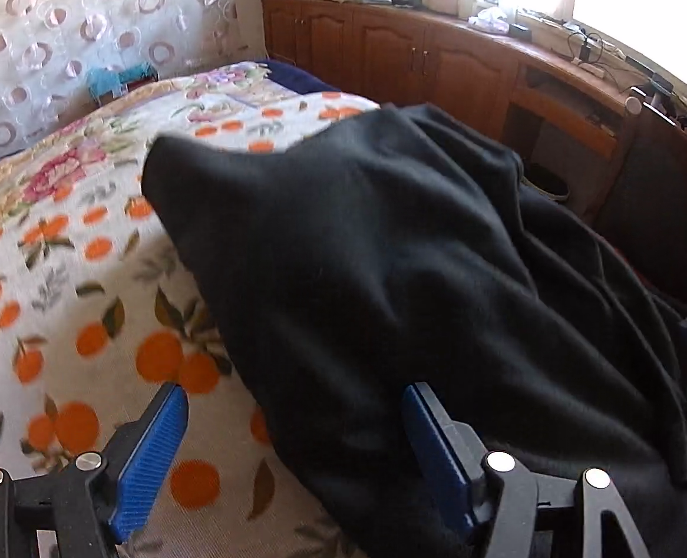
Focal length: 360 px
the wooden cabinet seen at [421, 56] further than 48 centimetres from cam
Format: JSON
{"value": true}
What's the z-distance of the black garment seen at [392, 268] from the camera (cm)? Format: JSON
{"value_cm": 13.3}
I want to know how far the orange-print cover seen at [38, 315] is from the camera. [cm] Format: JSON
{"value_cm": 14.6}
